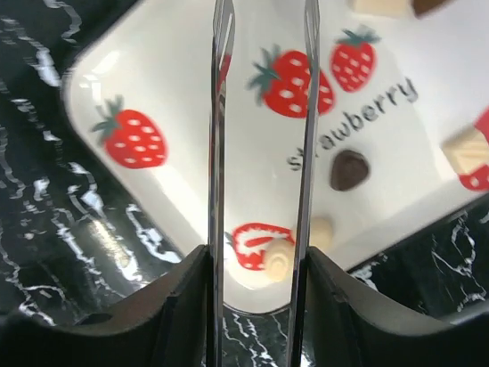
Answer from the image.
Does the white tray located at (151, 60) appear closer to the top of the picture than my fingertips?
Yes

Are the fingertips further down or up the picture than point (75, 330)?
Up

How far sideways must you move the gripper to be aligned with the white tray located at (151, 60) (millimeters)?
Left: 79 millimeters

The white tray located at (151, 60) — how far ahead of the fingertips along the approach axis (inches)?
6.8 inches

